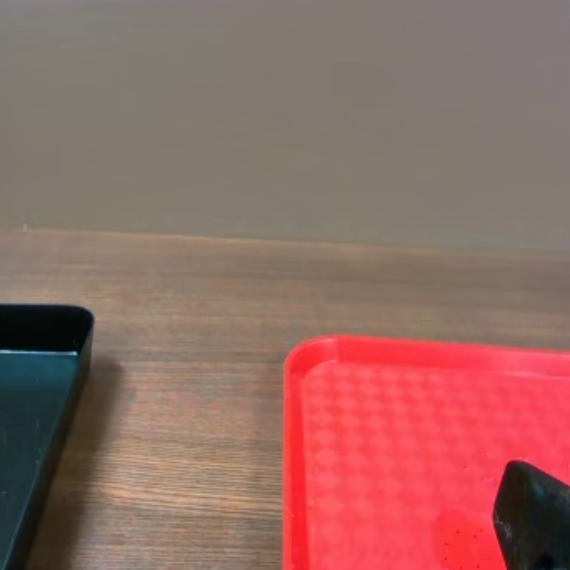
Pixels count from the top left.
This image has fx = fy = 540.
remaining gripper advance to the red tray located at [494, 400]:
24 centimeters
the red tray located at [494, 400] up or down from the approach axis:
down
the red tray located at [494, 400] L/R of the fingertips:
right
